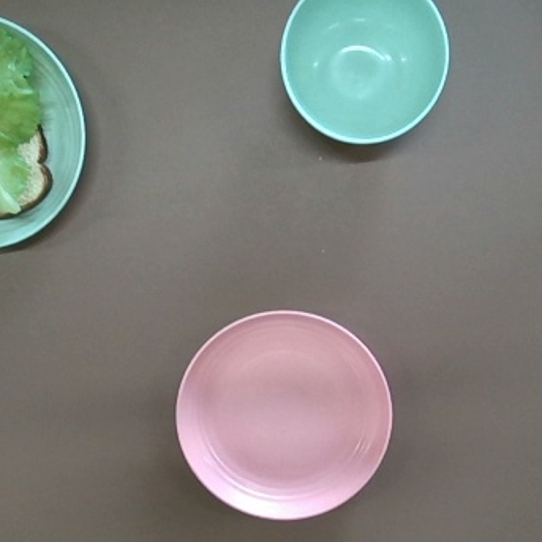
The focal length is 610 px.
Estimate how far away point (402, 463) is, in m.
0.590
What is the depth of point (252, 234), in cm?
56.2
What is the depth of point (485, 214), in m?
0.554
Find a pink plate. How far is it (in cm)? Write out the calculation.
Pixel: (283, 403)
Edge pixels: (177, 415), (391, 415)
Size in the image = 391 - 177 = 214 px
Actual size ~ 19.7 cm
Distance from the camera = focal length * actual size / size in the image = 610 * 19.7 / 214 = 56.2 cm
